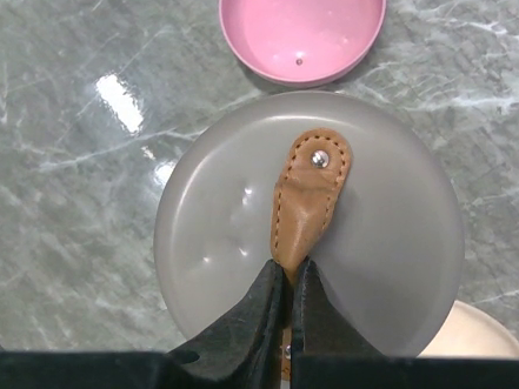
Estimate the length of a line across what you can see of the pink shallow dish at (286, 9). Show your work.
Real size: about 11.2 cm
Endpoints: (220, 9), (384, 9)
Size in the image = 384 - 220 = 164 px
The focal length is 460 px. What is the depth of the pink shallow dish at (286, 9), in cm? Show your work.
Distance from the camera = focal length * real size / size in the image = 460 * 11.2 / 164 = 31.4 cm
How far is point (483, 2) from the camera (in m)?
0.334
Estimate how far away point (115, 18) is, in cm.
34.4
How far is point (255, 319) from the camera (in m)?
0.095
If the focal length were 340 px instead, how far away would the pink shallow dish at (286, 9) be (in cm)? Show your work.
Distance from the camera = focal length * real size / size in the image = 340 * 11.2 / 164 = 23.2 cm
